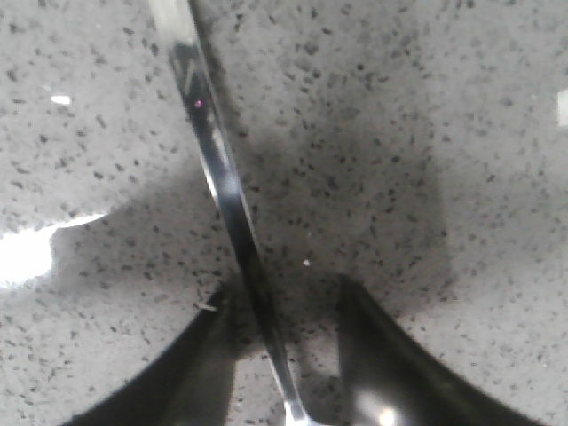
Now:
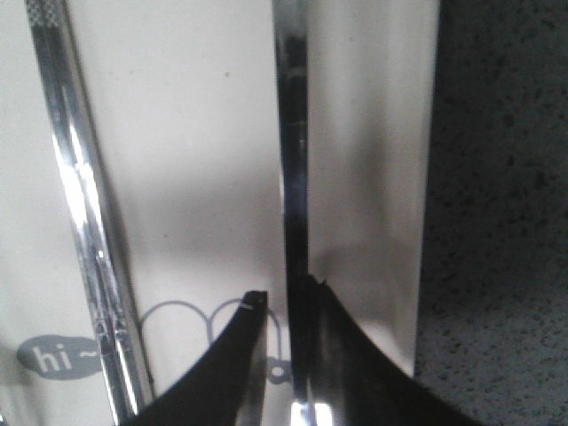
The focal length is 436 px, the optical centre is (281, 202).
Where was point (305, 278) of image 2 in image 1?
moved
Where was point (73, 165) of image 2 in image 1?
out of view
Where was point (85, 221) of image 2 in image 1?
out of view
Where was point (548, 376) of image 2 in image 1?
out of view
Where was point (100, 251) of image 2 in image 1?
out of view
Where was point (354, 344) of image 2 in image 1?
on the gripper
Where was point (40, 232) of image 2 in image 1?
out of view
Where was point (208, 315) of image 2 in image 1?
out of view
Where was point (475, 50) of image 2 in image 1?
out of view
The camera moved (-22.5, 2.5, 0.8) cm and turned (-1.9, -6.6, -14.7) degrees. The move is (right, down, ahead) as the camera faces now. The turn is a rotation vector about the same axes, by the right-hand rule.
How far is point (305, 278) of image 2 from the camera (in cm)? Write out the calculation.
In image 1: it moved, so can't triangulate
Depth ~ 12.5 cm
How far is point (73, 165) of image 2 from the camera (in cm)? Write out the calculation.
In image 1: out of view, so can't triangulate
Depth ~ 12.6 cm
